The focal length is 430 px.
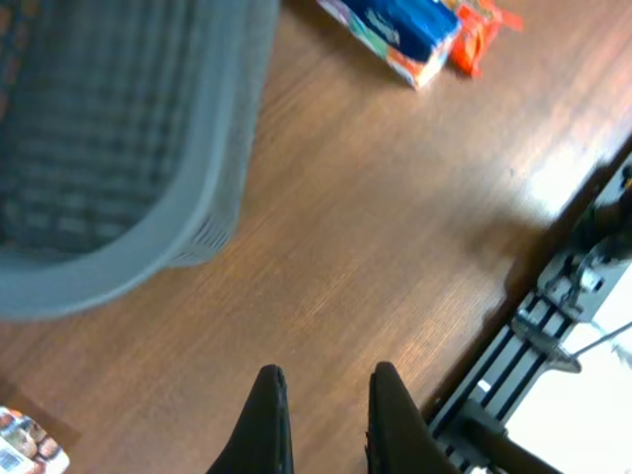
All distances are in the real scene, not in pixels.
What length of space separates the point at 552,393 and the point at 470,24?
0.402 m

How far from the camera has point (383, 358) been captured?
432 millimetres

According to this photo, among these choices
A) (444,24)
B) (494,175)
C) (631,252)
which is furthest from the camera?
(494,175)

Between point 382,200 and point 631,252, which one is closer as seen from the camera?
point 631,252

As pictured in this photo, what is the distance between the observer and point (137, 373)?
43.2cm

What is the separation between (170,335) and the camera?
438mm

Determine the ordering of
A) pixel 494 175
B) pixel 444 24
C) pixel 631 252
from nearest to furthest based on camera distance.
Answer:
pixel 631 252, pixel 444 24, pixel 494 175

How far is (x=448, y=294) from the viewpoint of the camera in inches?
17.45

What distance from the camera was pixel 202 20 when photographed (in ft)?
1.587

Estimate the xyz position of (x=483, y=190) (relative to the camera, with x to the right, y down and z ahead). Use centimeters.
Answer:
(18.8, -5.3, 46.3)

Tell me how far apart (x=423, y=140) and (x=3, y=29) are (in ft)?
1.481

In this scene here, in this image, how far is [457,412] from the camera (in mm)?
401

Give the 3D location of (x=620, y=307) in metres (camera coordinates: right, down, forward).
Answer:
(0.337, 0.078, 0.438)

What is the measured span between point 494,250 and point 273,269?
0.239 meters

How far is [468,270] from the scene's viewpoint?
44.7 cm

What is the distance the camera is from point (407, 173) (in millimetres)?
467

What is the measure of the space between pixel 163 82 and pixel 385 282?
31.9cm

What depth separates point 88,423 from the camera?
0.424m

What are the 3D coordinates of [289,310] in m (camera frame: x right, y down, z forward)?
(-0.026, 0.074, 0.441)

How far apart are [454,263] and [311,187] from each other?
175 mm

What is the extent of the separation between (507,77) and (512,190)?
14.0 cm

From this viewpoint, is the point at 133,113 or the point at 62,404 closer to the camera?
the point at 62,404
